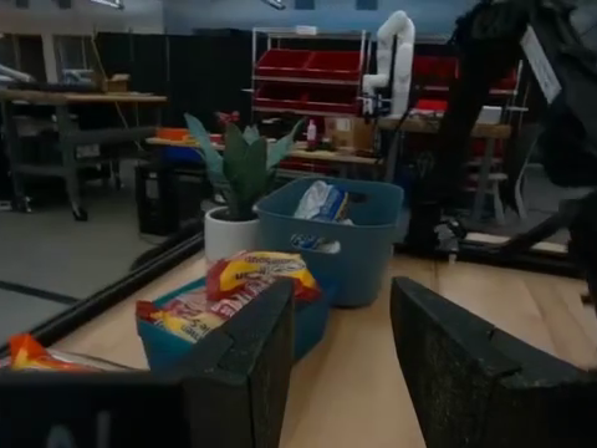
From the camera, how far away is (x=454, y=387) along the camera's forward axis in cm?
6.8

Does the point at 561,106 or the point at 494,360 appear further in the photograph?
the point at 561,106

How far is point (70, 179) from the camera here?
3.638 meters

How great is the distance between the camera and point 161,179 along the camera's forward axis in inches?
128.80

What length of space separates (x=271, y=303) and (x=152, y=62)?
221.05 inches

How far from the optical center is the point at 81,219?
3.696 m

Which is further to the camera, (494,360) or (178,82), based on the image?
(178,82)

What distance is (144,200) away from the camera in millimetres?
3405

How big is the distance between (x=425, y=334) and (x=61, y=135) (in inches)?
163.73

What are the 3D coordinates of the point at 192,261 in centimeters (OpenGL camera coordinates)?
(-17.2, -6.2, -65.8)

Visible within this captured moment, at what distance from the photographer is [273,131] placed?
3.532 meters

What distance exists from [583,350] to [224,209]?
0.540 meters

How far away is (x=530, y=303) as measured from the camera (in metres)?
0.574

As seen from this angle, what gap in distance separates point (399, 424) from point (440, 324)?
31.3 cm

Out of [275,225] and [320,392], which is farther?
[275,225]

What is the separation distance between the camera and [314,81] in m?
3.950

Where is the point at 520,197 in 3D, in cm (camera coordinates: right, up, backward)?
(171.0, 20.6, -302.7)
